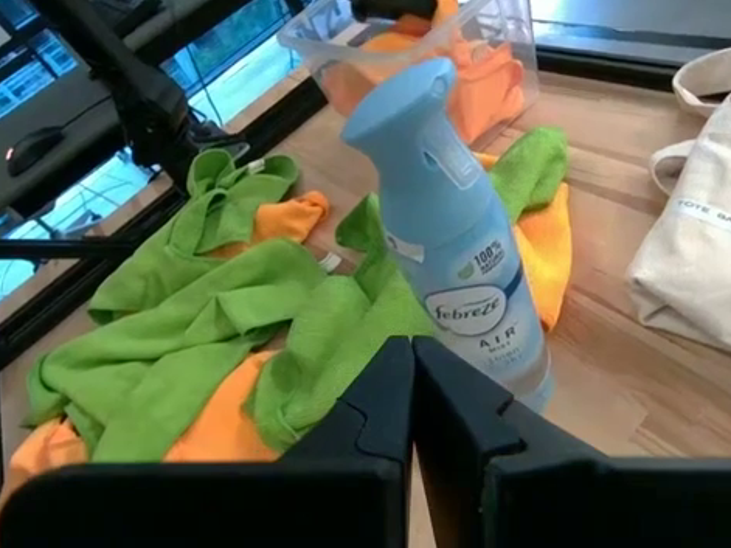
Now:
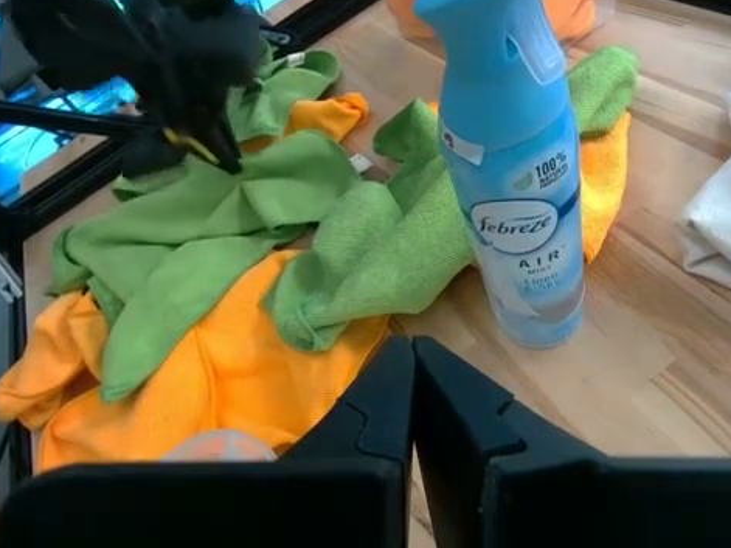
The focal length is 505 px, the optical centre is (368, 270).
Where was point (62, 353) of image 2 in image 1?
hidden
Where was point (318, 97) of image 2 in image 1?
[280, 199]
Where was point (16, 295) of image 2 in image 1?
out of view
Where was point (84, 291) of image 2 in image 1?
[62, 419]
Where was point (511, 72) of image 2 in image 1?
[434, 179]
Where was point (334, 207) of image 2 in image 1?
[304, 304]
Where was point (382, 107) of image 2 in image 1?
[341, 201]
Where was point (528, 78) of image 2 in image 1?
[450, 184]
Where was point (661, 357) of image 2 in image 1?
[636, 414]
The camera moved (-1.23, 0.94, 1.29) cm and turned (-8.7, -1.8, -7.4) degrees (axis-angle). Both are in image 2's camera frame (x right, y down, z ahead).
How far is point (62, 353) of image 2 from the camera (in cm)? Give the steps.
In image 1: hidden, so can't triangulate
Depth by eye ≈ 43.5 cm
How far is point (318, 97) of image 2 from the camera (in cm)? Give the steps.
In image 1: (280, 199)
Lens distortion: small
With the camera's turn undone = (280, 199) rotated by (8.7, 1.8, 7.4) degrees = (309, 109)
Parallax in y = 109 - 97 = 12 px
Pixels from centre = 109 - 270 = -161 px
Depth = (focal length × move down - pixels from centre × move ahead) / parallax = (505 × 0.94 - (-161) × 1.29) / 12 = (474.7 - (-207.69)) / 12 = 682.39 / 12 = 56.9 cm
